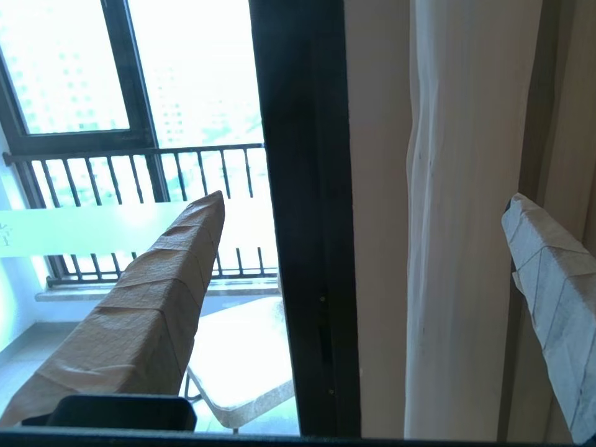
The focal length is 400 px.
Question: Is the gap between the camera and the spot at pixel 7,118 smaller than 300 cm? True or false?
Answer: True.

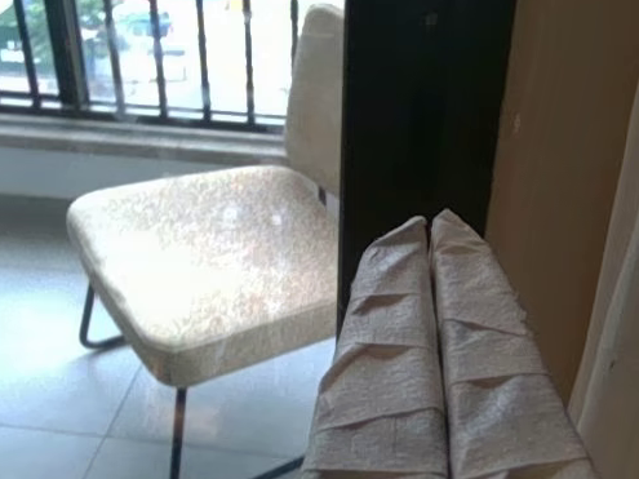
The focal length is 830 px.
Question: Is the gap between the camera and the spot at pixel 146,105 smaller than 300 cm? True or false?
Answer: True.

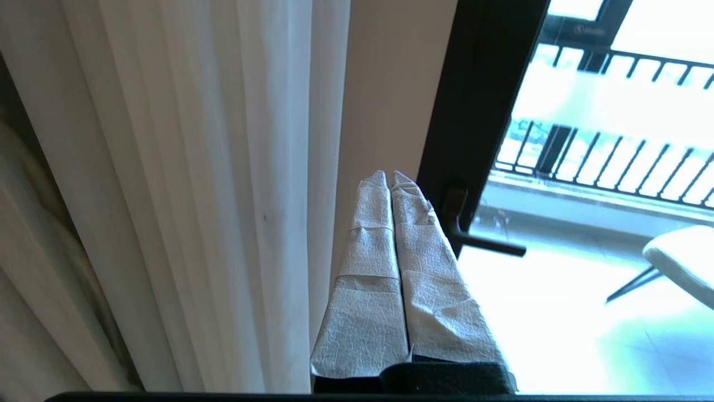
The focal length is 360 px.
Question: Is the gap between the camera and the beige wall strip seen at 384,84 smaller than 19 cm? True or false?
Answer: False.

